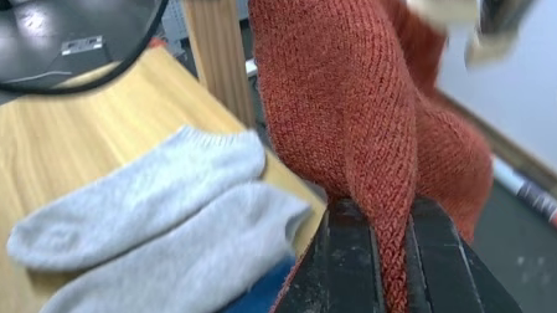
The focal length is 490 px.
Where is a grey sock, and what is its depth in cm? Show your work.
Position in the image: (140, 200)
Edges: (25, 264), (255, 133)
Span in pixels = sqrt((255 - 25)**2 + (264 - 133)**2) = 265 px
Real span ~ 19.5 cm
Distance = focal length * real span / span in pixels = 490 * 19.5 / 265 = 36.1 cm
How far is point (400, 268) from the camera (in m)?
0.072
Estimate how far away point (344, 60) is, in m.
0.099
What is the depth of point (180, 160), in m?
0.406
